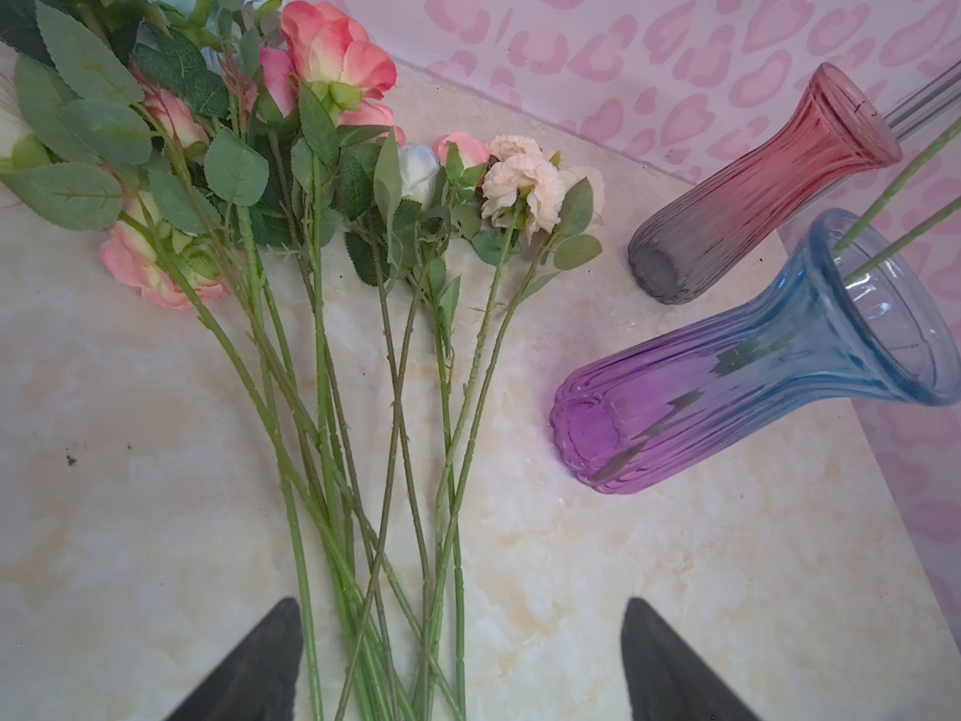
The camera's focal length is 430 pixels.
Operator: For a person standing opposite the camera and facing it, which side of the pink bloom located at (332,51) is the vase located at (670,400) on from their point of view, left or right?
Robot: Left.
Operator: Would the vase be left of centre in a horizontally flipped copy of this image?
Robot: Yes.
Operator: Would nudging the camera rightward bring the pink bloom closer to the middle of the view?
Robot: No.
